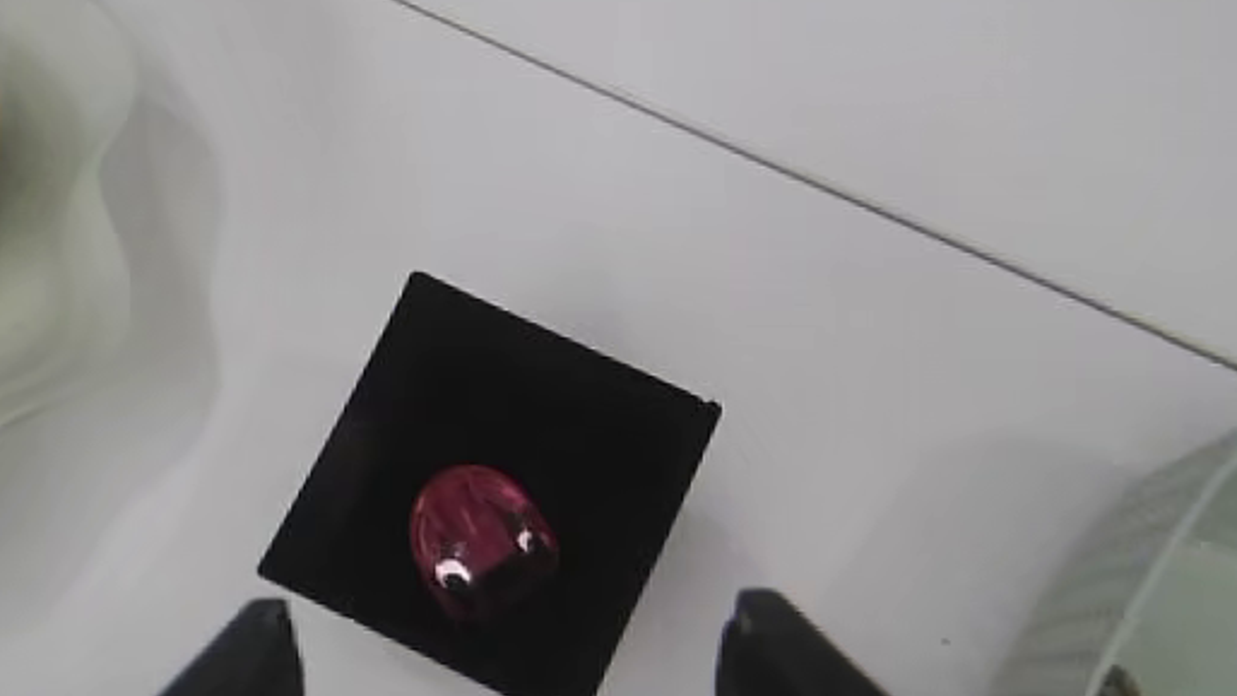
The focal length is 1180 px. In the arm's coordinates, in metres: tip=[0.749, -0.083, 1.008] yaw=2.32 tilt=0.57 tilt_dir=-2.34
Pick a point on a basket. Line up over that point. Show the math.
Basket: pixel (1158, 646)
Going straight down, the gripper lands at: (508, 590)
Error right in the image ~ 0.182 m
Error up in the image ~ -0.019 m
Image right, in the arm's axes = (cos(yaw), sin(yaw)) = (cos(2.32), sin(2.32)) = (-0.681, 0.732)
Image up, in the arm's axes = (-sin(yaw), cos(yaw)) = (-0.732, -0.681)
Move = error right * image right + error up * image up = 0.182 * (-0.681, 0.732) + (-0.019) * (-0.732, -0.681) = (-0.110, 0.146) m
Target = tip + move = (0.749, -0.083) + (-0.110, 0.146) = (0.639, 0.063) m
Distance to move = sqrt((-0.110)**2 + 0.146**2) = 0.183 m
Lined up to begin with (within 0.02 m)? 0.183 >= 0.02, so no
